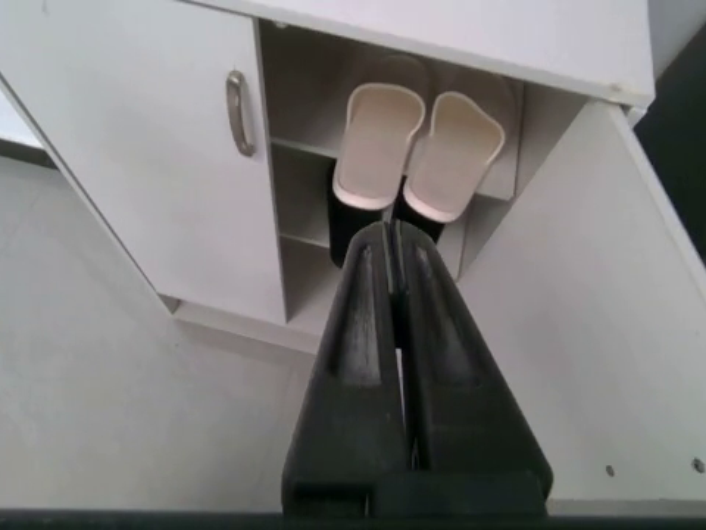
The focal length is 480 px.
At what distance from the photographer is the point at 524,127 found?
1.916 ft

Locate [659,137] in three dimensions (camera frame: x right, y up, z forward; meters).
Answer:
(0.408, 0.170, 0.636)

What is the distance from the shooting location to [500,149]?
1.919ft

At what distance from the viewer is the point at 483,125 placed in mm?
587

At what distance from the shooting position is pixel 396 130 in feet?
1.943

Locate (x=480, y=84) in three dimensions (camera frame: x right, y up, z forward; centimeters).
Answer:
(15.9, 22.8, 60.6)

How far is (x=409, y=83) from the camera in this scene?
1.967 ft

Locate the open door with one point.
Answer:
(608,339)

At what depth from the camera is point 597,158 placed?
39.0 centimetres

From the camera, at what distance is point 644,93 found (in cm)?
36.9

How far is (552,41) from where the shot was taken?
1.265 ft

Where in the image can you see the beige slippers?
(453, 158)
